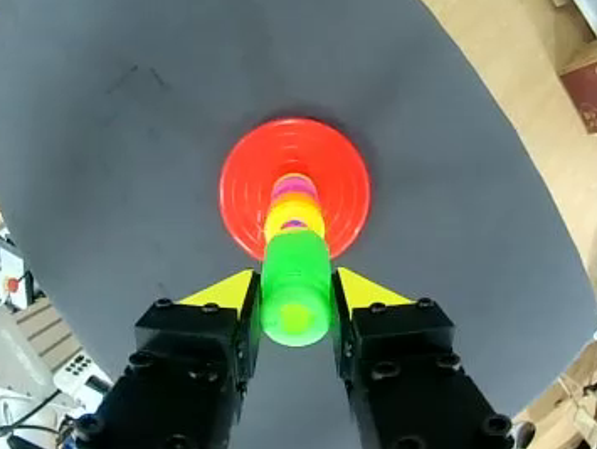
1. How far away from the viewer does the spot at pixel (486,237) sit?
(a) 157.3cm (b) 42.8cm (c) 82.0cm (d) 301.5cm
(b)
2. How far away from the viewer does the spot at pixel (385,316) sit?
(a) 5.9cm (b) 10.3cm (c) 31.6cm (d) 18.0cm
(b)
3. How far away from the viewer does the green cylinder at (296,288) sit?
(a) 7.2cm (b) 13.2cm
(b)
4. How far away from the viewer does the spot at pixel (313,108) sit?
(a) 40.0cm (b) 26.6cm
(a)
